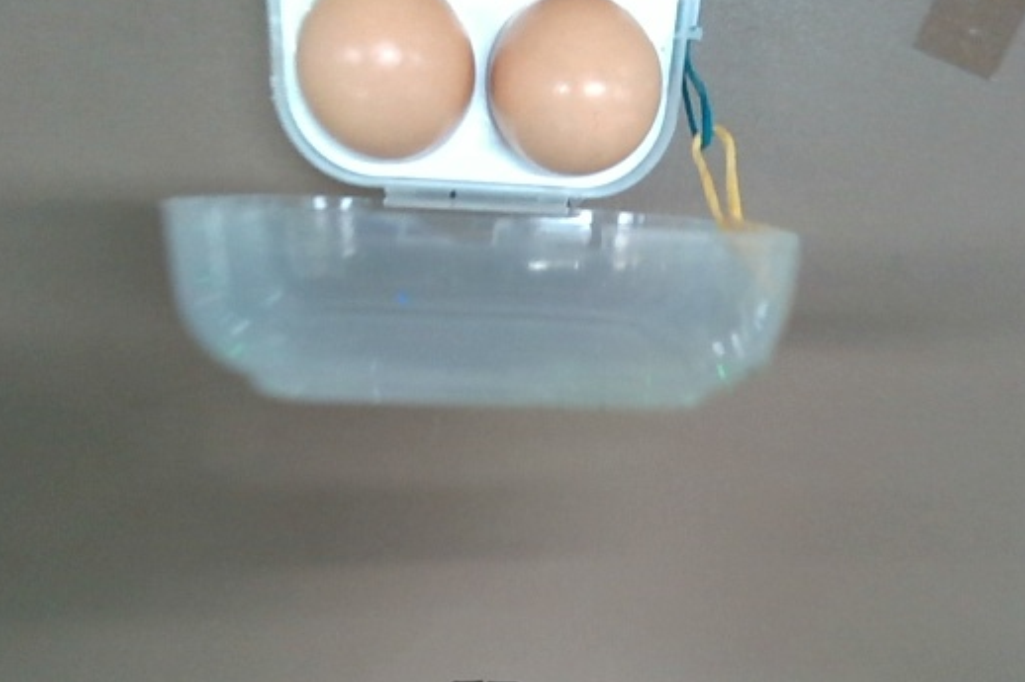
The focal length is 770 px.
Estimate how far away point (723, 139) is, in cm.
23.3
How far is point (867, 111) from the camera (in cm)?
23.6
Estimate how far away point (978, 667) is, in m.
0.34
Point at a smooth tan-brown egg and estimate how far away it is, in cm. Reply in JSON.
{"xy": [382, 44], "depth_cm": 17.1}
